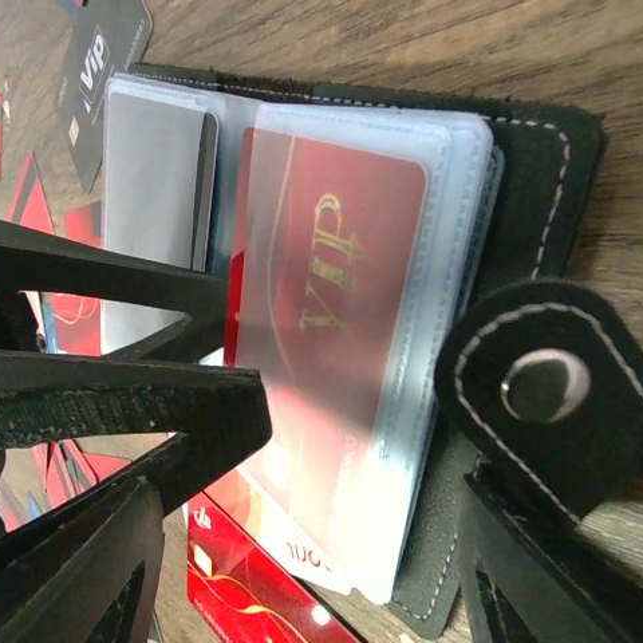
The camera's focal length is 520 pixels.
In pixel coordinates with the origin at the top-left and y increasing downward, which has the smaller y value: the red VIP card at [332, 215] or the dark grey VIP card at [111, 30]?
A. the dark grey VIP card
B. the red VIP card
A
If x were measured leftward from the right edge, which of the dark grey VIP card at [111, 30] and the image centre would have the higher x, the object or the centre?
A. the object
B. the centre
A
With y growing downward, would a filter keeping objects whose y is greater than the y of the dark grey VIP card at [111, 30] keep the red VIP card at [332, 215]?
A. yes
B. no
A
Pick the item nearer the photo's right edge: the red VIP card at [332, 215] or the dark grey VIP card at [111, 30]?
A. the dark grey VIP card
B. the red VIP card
B
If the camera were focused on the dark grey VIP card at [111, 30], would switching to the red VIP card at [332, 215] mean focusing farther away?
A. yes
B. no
B
